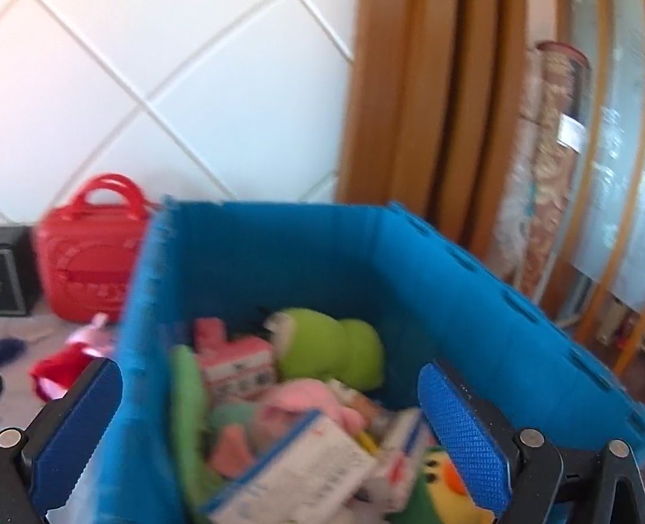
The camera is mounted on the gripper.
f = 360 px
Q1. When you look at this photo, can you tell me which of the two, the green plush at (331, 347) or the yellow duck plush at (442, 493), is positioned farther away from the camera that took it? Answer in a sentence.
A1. The farther one is the green plush.

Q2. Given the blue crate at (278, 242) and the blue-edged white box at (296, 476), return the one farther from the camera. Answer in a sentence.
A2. The blue crate is the more distant one.

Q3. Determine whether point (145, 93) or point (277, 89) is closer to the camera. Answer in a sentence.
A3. That's point (145, 93).

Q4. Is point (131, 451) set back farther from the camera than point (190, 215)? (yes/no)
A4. No.

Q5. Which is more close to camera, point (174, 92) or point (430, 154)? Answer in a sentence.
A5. Point (174, 92) sits closer.

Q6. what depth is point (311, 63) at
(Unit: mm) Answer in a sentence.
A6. Point (311, 63) sits about 718 millimetres away.

